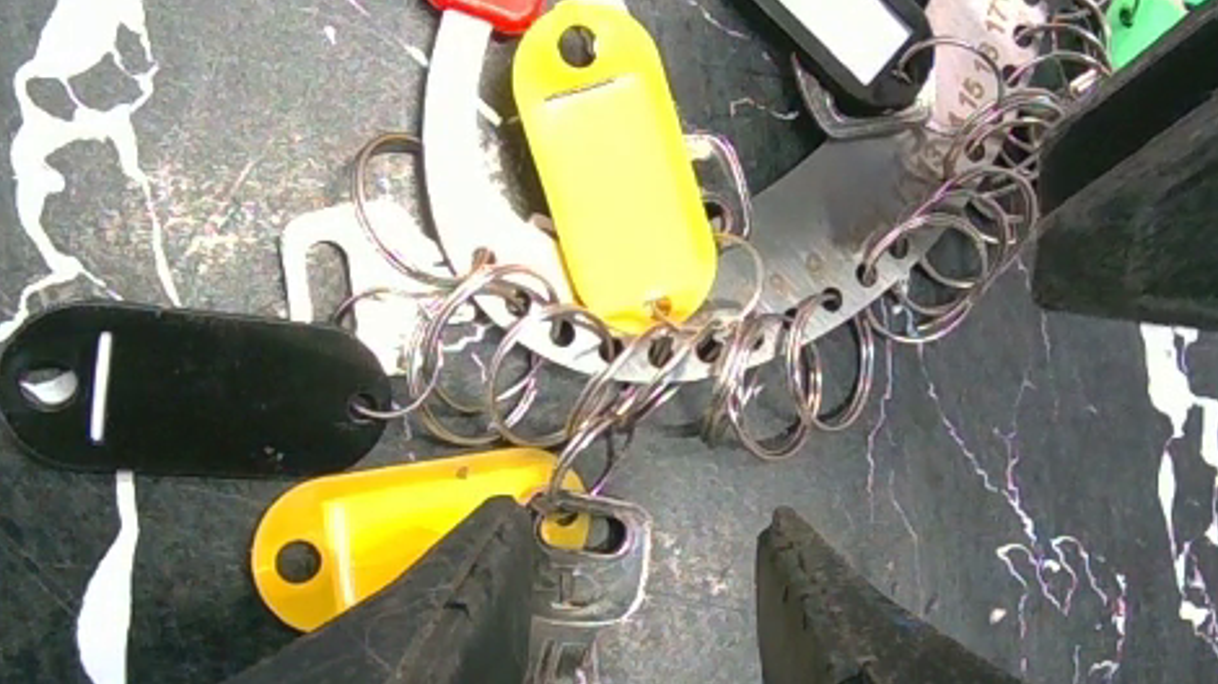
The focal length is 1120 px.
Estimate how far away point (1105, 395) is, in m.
0.218
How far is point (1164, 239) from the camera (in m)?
0.132
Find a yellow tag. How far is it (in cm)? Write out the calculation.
Position in the image: (597, 104)
Edges: (565, 4), (658, 314)
Size in the image = √((658 − 565)² + (314 − 4)²) = 324 px
True size ≈ 4.6 cm
Depth = focal length × true size ÷ size in the image = 1120 × 4.6 ÷ 324 = 15.9 cm
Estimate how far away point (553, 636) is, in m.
0.172
